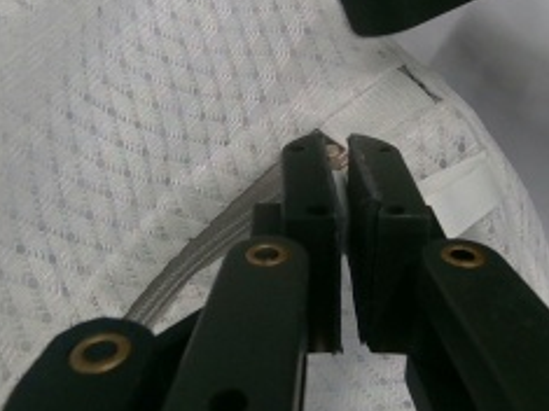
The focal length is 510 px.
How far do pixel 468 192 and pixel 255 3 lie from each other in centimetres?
9.4

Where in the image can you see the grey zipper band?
(192,255)

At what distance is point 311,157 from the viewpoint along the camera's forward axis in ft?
0.338

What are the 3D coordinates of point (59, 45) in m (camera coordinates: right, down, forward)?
(-0.063, -0.047, 0.150)

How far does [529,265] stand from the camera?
0.156m

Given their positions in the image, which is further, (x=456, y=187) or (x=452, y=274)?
(x=456, y=187)

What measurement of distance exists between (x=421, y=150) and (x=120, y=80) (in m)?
0.091

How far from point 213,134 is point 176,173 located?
18 millimetres

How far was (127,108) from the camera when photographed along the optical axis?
0.497ft

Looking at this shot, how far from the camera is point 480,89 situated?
0.218 meters

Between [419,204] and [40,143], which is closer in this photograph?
[419,204]

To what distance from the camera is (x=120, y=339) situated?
64 mm

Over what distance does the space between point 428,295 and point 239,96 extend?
0.109 m

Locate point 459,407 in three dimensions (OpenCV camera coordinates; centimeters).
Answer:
(2.5, 2.7, 6.8)

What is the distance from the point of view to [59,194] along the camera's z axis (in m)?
0.136

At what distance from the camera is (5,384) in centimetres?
11.6

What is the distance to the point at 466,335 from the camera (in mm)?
59
